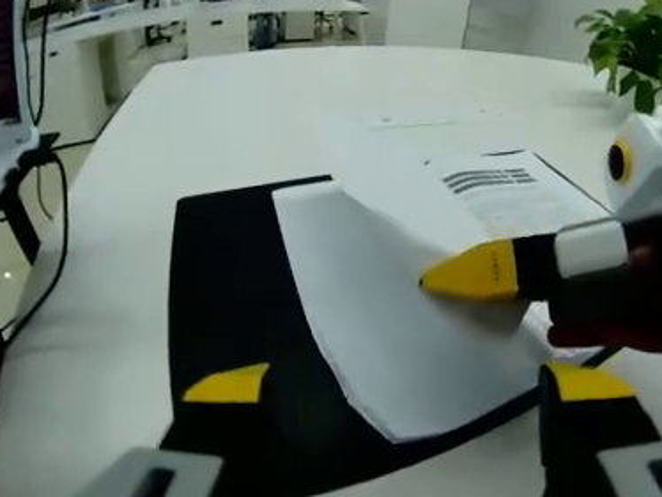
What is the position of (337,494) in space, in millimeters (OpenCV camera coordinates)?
(-4, 144, 184)

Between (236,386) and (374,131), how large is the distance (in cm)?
48.9

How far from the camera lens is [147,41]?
14.828 feet

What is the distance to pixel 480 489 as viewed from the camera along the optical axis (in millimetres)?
177

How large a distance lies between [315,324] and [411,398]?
8.9 cm

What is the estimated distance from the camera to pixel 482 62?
947mm

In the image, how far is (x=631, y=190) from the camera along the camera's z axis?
0.494 feet

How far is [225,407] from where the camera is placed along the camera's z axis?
8.8cm

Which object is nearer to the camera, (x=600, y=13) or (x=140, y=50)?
(x=600, y=13)

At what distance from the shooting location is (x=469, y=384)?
0.741ft

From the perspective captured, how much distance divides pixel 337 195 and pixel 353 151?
11.0 cm

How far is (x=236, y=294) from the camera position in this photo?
30.0cm

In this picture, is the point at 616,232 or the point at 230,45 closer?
the point at 616,232

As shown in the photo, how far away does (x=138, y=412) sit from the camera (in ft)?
0.712

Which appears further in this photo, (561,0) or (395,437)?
(561,0)

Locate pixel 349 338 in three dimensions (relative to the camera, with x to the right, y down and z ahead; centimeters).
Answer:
(1.2, 6.5, 26.4)

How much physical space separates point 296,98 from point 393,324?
507 mm
